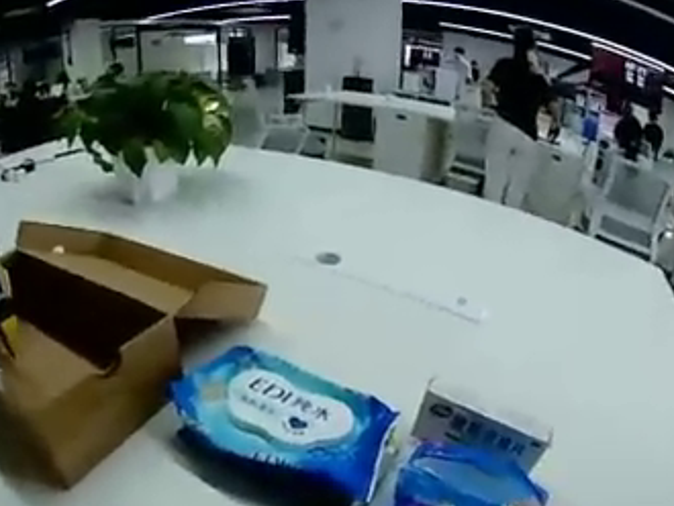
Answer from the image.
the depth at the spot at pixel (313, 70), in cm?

Looks like 559.5 centimeters.

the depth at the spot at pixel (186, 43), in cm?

Looks like 568.1 centimeters.

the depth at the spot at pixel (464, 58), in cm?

Looks like 593.9 centimeters.

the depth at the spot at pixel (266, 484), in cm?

Looks like 29.9 centimeters.

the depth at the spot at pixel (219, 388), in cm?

Looks like 33.7 centimeters.

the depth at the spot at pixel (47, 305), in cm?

Looks like 43.7 centimeters.

